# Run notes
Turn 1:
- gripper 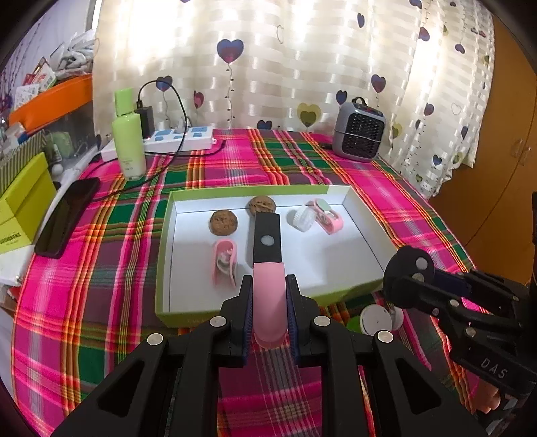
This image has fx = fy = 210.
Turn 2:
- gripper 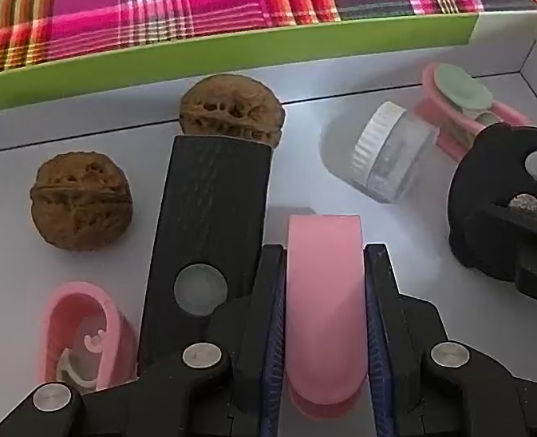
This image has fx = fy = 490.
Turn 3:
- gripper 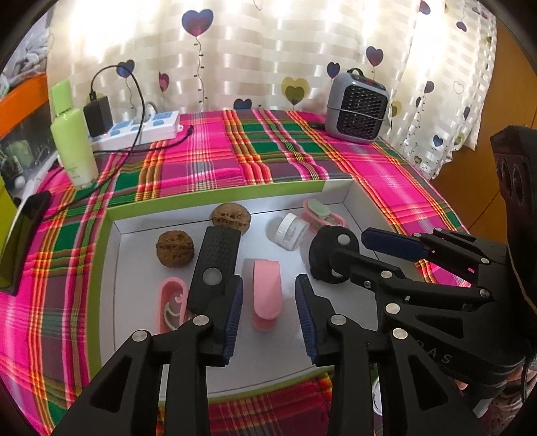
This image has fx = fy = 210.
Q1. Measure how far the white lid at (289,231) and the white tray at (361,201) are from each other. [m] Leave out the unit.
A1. 0.089

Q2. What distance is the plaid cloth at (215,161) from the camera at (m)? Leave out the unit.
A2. 0.247

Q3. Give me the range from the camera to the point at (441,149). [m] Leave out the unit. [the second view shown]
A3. 0.163

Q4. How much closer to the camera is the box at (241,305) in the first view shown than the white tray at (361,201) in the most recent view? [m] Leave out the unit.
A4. 0.102

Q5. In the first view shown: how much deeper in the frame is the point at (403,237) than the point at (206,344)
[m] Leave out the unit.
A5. 0.206

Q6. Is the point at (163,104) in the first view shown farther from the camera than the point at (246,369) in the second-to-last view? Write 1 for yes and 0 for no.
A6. 1

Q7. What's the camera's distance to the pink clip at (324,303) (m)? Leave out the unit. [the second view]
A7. 0.109

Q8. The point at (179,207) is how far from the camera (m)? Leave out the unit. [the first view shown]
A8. 0.233

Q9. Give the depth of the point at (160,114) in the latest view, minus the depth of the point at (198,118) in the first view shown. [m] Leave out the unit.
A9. -0.159

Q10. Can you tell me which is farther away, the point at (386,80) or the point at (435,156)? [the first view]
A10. point at (435,156)

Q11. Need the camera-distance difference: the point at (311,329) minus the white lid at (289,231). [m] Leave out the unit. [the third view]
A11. -0.083

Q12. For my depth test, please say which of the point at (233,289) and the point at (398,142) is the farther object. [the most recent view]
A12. point at (398,142)

